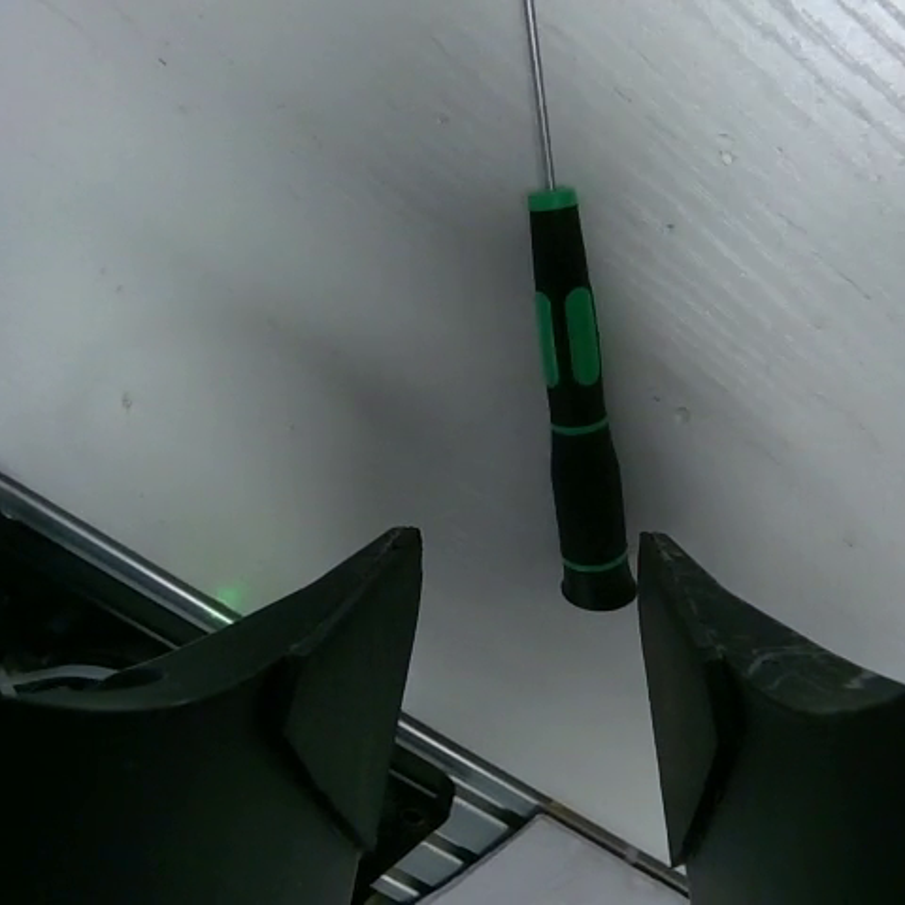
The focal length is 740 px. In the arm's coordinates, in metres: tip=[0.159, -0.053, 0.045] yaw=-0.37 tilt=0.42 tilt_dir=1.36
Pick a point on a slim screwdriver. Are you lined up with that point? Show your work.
Slim screwdriver: pixel (589, 498)
Going straight down, the gripper lands at: (541, 459)
Gap right in the image: about 0.013 m
Gap up in the image: about -0.003 m
Image right, in the arm's axes = (cos(yaw), sin(yaw)) = (cos(-0.37), sin(-0.37)) = (0.932, -0.362)
Image up, in the arm's axes = (-sin(yaw), cos(yaw)) = (0.362, 0.932)
Move = gap right * image right + gap up * image up = 0.013 * (0.932, -0.362) + (-0.003) * (0.362, 0.932) = (0.011, -0.008) m
New position = tip + move = (0.159, -0.053) + (0.011, -0.008) = (0.170, -0.061) m
Distance to move = sqrt(0.011^2 + (-0.008)^2) = 0.014 m
Lined up (within 0.02 m)? 0.014 < 0.02, so yes
